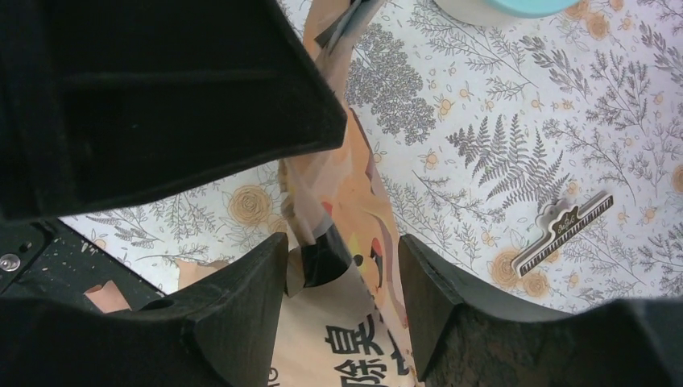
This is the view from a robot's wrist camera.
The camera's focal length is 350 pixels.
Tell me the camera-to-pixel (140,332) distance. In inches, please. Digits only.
1.7

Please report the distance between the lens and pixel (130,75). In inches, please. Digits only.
2.5

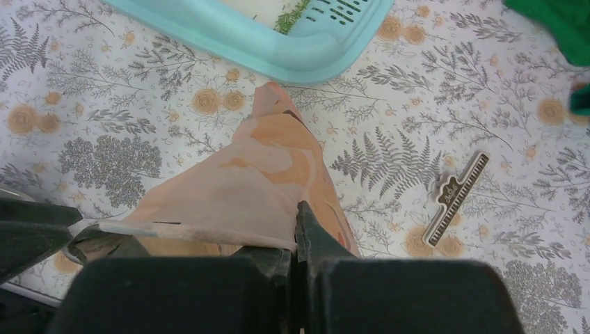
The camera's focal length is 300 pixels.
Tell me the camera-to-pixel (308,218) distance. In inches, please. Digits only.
4.6

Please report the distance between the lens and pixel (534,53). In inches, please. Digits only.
17.0

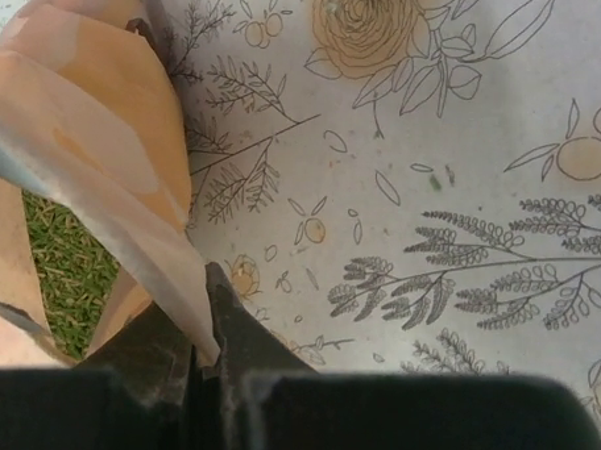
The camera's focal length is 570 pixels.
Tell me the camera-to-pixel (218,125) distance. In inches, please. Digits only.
9.3

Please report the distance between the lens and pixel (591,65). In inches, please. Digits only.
5.7

